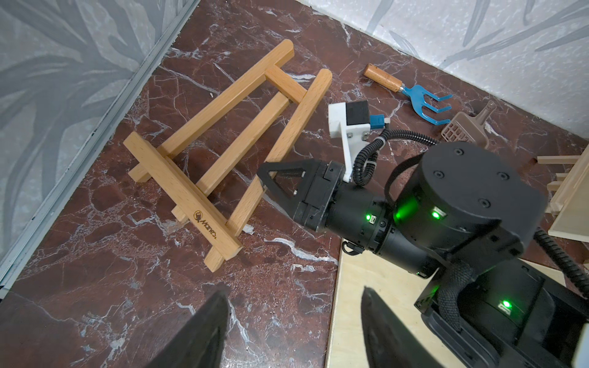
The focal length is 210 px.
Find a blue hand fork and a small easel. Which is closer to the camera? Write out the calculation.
Blue hand fork: pixel (375, 73), depth ≈ 41.5 cm
Small easel: pixel (195, 210), depth ≈ 23.3 cm
Depths: 23.3 < 41.5
Answer: small easel
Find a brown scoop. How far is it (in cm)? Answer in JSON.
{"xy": [465, 129], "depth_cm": 44.6}
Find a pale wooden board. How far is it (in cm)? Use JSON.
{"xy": [365, 270], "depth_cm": 31.5}
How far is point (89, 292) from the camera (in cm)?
24.4
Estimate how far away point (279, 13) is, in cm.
43.3
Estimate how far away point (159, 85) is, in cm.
33.2
